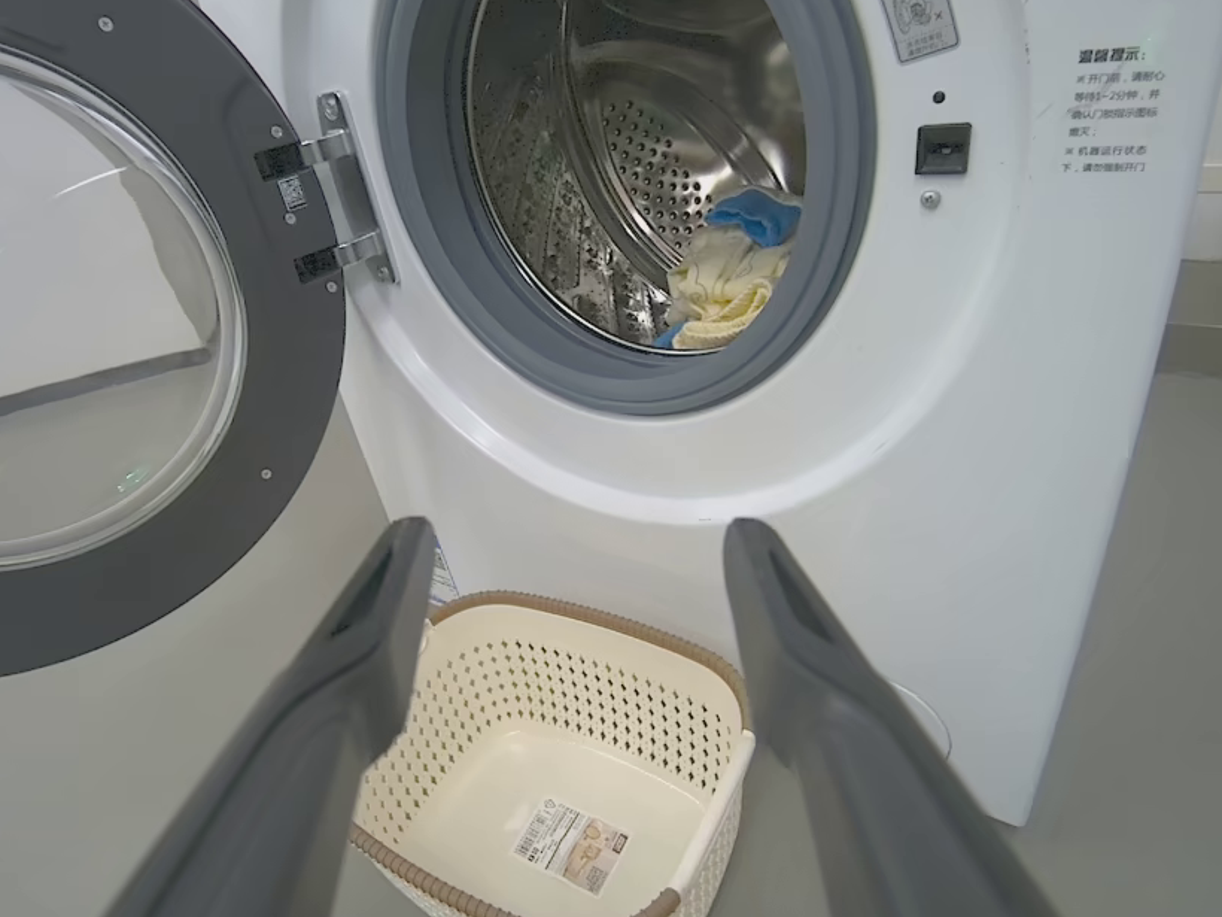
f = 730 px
**Question:** Can you see whether the printed notice at (572,841) or the washing machine at (49,215) is farther from the camera?
**Answer:** the printed notice

**Question:** Hey, how wide's the warning sticker at (1115,106)?
**Answer:** about 0.03 m

**Question:** real length of the warning sticker at (1115,106)?
**Answer:** about 0.05 m

